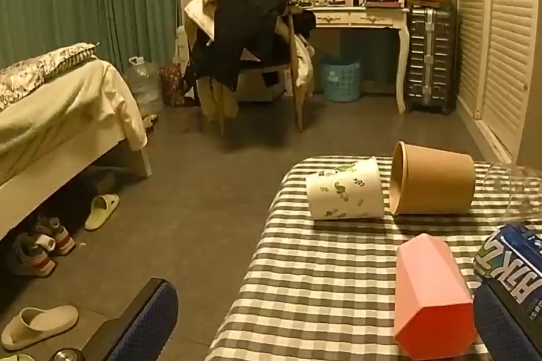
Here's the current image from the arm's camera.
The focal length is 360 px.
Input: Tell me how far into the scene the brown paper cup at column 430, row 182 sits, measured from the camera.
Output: 37.9 centimeters, roughly.
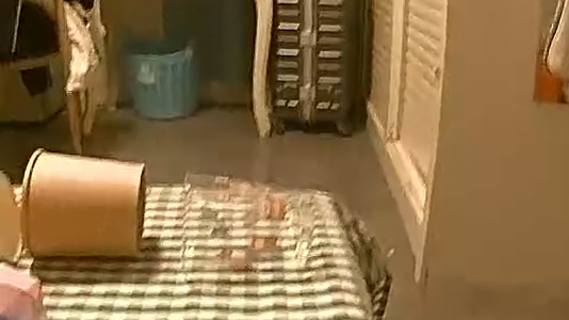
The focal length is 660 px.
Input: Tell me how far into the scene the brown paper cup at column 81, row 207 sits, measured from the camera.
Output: 48.6 centimeters, roughly.
